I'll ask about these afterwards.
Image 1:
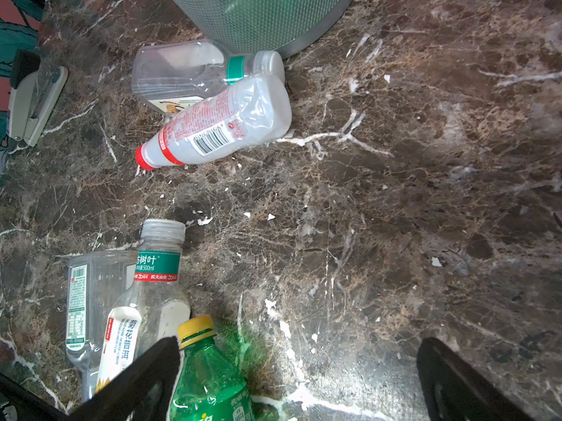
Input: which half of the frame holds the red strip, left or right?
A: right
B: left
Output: B
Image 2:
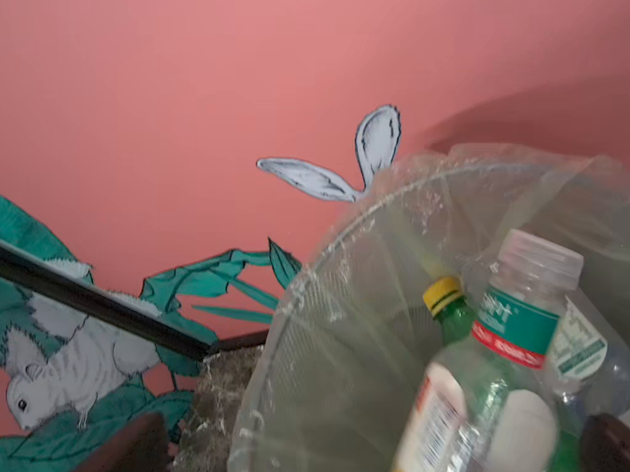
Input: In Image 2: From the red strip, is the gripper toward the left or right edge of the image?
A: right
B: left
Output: B
